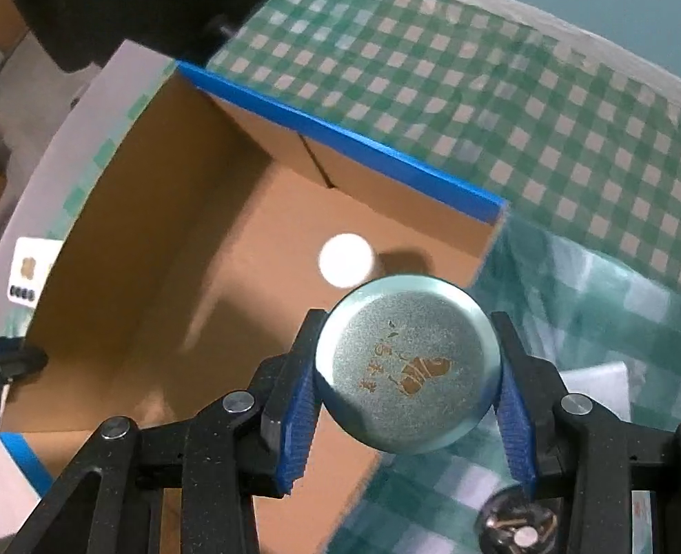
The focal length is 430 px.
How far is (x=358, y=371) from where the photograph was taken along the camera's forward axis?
10.4 centimetres

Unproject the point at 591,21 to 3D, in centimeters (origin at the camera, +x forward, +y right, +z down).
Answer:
(53.8, 42.4, -43.4)

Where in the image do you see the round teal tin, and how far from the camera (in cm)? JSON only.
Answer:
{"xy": [409, 365], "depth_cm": 10.2}

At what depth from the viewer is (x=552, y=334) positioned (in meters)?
0.26

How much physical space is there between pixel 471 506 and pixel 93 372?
0.30m

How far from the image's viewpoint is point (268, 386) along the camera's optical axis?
0.306 feet

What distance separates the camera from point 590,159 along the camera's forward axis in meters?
0.58

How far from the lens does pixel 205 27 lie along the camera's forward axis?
3.263 feet

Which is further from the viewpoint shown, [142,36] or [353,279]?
[142,36]

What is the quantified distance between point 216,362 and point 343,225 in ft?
0.46

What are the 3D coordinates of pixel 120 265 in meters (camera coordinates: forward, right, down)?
(0.285, -0.164, -0.003)

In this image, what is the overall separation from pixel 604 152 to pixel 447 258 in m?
0.50

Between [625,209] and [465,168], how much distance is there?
0.903ft

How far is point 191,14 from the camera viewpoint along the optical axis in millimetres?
927

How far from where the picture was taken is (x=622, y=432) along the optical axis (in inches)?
2.52

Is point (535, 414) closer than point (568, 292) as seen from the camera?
Yes

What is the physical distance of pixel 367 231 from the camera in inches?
11.81

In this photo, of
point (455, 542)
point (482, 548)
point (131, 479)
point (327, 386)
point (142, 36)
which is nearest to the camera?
point (131, 479)
